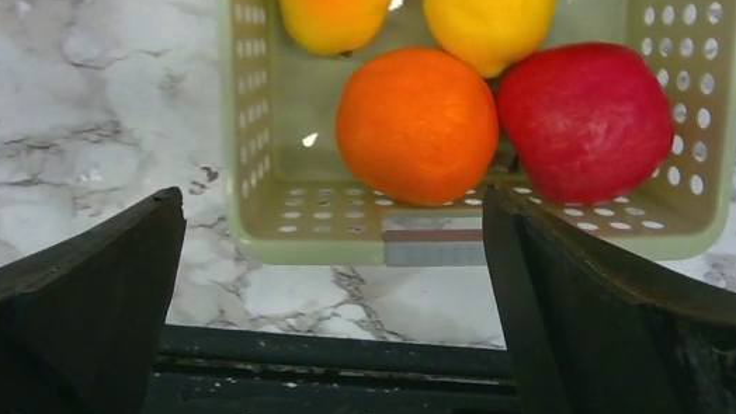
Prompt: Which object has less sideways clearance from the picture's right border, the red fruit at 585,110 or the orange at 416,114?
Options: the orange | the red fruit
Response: the red fruit

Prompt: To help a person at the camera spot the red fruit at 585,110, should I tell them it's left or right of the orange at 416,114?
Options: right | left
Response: right

